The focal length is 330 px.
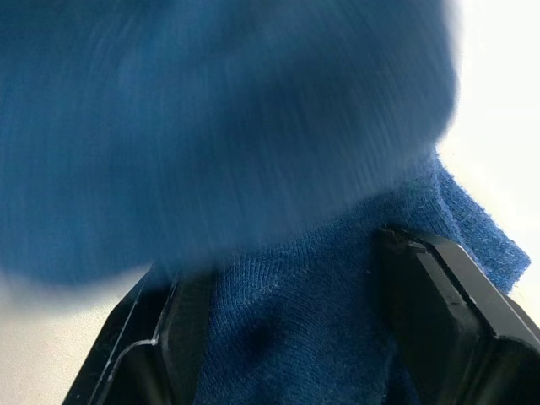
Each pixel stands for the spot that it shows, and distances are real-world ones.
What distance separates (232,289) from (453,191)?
0.226ft

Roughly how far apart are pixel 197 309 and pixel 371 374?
5.0cm

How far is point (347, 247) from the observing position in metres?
0.091

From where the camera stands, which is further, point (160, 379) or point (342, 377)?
point (342, 377)

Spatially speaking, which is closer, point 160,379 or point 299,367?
point 160,379

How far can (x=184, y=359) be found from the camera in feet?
0.225

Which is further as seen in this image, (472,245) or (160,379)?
(472,245)

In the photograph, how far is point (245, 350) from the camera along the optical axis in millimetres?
87

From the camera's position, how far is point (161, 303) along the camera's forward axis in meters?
0.066

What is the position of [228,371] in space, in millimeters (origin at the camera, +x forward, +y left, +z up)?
(86, 10, -44)

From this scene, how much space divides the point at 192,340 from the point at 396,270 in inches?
2.07

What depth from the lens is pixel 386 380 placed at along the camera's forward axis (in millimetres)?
86

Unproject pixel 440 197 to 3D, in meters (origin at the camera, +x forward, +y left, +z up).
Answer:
(0.092, -0.049, 0.002)

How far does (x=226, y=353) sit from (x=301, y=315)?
22 millimetres

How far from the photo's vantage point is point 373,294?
9.1cm

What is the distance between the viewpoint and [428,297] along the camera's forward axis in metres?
0.068

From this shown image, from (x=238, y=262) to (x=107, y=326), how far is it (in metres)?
0.034

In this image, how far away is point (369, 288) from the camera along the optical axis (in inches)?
3.58

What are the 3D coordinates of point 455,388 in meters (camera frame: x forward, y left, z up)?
(0.061, -0.036, -0.035)

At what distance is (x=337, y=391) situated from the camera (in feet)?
0.281

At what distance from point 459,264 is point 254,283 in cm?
4.8
